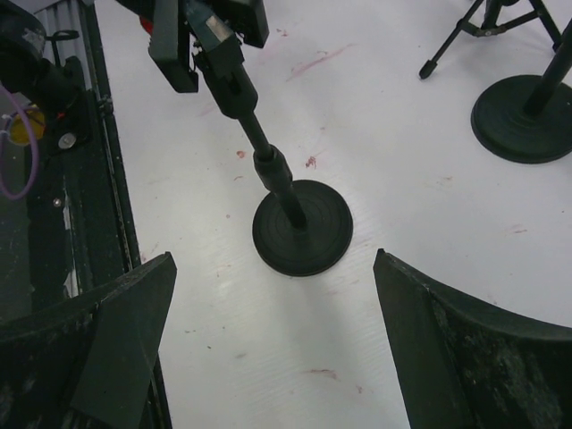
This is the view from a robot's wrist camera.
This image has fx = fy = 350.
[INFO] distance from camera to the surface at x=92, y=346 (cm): 9
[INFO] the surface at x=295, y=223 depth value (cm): 37
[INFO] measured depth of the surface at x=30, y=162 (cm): 52
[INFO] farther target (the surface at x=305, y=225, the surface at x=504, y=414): surface at x=305, y=225
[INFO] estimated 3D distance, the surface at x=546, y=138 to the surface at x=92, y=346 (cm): 43
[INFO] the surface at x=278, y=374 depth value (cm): 34
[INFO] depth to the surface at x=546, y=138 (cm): 36
